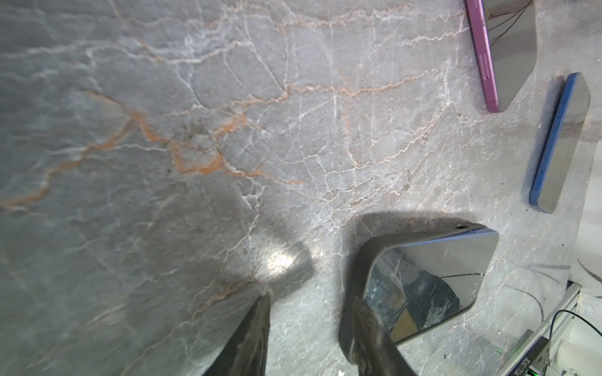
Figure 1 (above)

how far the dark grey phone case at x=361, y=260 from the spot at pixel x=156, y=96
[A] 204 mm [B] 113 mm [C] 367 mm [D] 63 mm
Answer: [B] 113 mm
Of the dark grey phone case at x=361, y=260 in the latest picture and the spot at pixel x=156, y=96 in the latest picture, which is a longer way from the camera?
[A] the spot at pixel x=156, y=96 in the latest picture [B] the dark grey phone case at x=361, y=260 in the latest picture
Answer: [B] the dark grey phone case at x=361, y=260 in the latest picture
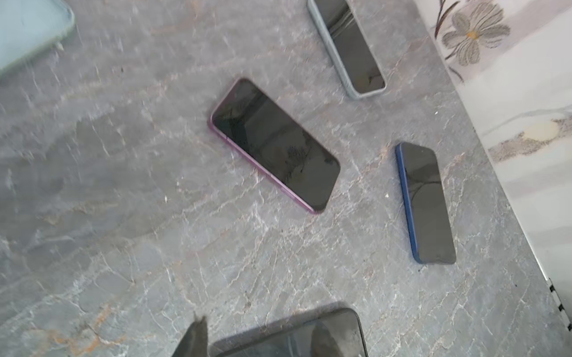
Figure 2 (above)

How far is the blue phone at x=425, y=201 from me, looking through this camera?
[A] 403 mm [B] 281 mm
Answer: [A] 403 mm
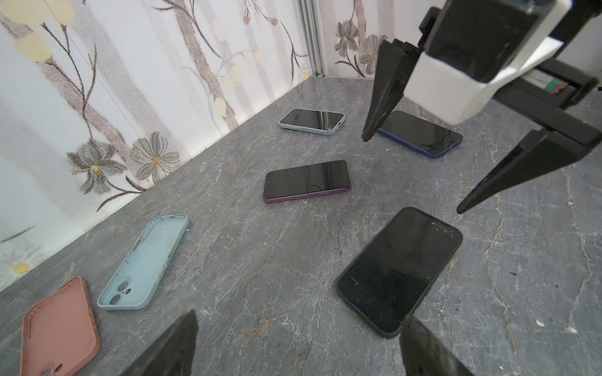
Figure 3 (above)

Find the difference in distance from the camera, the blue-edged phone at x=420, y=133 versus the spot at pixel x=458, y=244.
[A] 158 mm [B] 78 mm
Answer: [A] 158 mm
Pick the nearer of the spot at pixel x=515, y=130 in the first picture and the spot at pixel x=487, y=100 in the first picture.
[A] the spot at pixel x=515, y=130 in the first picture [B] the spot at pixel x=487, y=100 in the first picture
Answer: [B] the spot at pixel x=487, y=100 in the first picture
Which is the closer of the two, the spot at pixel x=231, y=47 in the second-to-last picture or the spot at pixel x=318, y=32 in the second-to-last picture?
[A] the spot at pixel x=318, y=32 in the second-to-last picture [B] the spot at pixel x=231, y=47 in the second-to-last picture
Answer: [B] the spot at pixel x=231, y=47 in the second-to-last picture
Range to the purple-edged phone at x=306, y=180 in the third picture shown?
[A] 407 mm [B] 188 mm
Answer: [A] 407 mm
